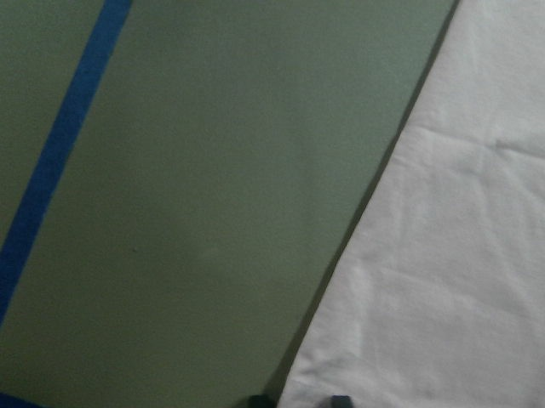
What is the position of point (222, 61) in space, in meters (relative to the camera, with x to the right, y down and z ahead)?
(-0.020, -0.059, 0.161)

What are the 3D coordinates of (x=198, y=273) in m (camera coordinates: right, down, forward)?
(-0.029, 0.026, 0.155)

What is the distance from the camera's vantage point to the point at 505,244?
16.7 centimetres

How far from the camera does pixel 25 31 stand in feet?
0.50

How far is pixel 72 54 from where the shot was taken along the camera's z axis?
155 millimetres

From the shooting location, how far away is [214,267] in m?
0.15

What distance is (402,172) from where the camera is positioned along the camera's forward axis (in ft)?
0.54

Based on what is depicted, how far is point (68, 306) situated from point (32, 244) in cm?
2.7

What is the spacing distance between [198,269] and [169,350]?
3.3 cm

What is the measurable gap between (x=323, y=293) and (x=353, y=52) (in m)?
0.10

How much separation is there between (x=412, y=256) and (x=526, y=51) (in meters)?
0.10

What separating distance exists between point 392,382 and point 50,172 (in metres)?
0.16

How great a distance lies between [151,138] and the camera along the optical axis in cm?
15.6

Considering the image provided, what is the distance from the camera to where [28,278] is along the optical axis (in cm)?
14.9

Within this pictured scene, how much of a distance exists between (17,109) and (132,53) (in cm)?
4.9

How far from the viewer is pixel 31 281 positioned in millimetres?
149

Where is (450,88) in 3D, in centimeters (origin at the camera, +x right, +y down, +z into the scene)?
(7.6, -5.0, 16.9)

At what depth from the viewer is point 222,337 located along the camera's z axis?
0.15 m
